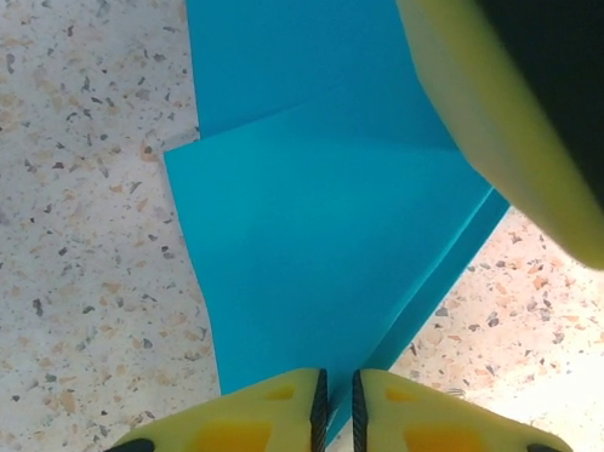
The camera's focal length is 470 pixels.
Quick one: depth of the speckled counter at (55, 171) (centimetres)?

Depth: 12.2cm.

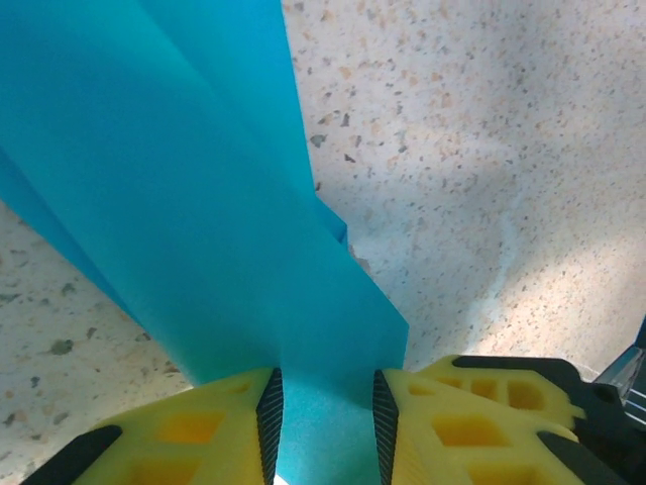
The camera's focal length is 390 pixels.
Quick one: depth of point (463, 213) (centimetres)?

Depth: 14.9cm.

